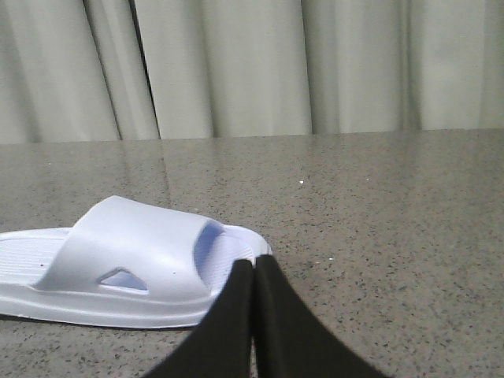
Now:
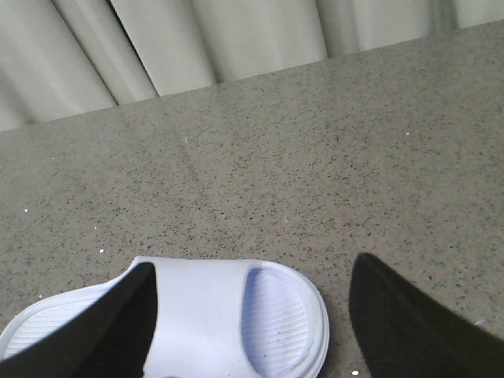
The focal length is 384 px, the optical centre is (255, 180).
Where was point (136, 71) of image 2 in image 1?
[148, 113]
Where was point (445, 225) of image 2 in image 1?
[386, 231]
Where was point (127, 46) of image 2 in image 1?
[146, 90]
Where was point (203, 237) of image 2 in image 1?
hidden
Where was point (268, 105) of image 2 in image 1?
[254, 153]
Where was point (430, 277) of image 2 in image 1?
[367, 259]
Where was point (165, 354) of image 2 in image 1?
[122, 251]
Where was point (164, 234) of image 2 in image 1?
hidden
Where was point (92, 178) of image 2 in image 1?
[82, 178]
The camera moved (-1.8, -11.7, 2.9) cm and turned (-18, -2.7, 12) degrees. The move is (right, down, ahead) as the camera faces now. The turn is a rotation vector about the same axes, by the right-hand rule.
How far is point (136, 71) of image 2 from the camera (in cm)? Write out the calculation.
Match in image 1: (148, 113)
Lens distortion: small
With the camera's turn undone = (148, 113) rotated by (18, 2.7, -12) degrees = (131, 5)
Disparity in y = 5 - 71 = -66 px
Pixels from centre = 5 - 180 = -175 px
Depth = (focal length · move down - pixels from centre · move ahead) / disparity = (384 · (-11.7) - (-175) · 2.9) / (-66) = (-4492.8 - (-507.5)) / (-66) = -3985.3 / (-66) = 60.4 cm
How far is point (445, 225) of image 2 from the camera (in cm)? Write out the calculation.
Match in image 1: (386, 231)
Lens distortion: small
With the camera's turn undone = (386, 231) rotated by (18, 2.7, -12) degrees = (404, 78)
Disparity in y = 78 - 225 = -147 px
Pixels from centre = 78 - 180 = -102 px
Depth = (focal length · move down - pixels from centre · move ahead) / disparity = (384 · (-11.7) - (-102) · 2.9) / (-147) = (-4492.8 - (-295.8)) / (-147) = -4197 / (-147) = 28.6 cm
